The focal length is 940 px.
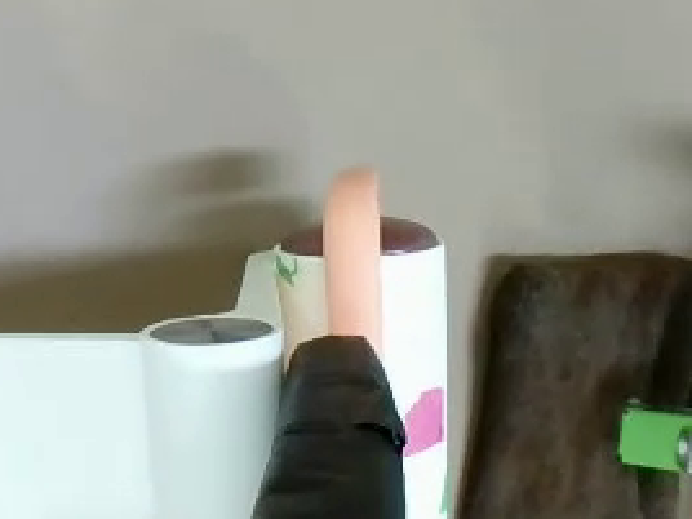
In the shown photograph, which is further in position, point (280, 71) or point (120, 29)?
point (280, 71)

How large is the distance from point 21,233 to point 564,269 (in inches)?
8.01

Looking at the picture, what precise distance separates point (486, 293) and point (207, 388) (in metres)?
0.19

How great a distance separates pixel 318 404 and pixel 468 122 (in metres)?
0.20

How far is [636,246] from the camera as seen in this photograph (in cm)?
40.0

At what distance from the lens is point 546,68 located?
13.60 inches

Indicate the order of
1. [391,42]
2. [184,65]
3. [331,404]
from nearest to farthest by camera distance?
[331,404] → [184,65] → [391,42]

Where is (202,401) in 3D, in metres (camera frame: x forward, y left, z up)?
(0.157, 0.024, -0.024)

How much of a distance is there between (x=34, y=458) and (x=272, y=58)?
0.14m

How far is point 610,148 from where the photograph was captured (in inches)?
14.87

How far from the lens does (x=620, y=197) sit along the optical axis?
38.8cm

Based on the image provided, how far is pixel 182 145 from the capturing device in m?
0.25

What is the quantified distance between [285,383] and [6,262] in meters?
0.10

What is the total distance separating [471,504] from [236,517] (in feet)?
0.65

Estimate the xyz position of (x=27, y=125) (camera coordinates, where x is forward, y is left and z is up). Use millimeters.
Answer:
(218, 76, 34)

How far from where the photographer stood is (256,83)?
261mm

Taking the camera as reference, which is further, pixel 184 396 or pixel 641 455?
pixel 641 455

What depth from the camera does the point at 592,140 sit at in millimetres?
369

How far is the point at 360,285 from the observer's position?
0.20 meters

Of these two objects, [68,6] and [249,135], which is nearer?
[68,6]

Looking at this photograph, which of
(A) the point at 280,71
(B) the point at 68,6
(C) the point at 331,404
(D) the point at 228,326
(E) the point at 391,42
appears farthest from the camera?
(E) the point at 391,42

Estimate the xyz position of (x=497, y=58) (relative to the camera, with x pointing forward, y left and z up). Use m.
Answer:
(0.326, -0.054, 0.072)

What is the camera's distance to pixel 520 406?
337 millimetres
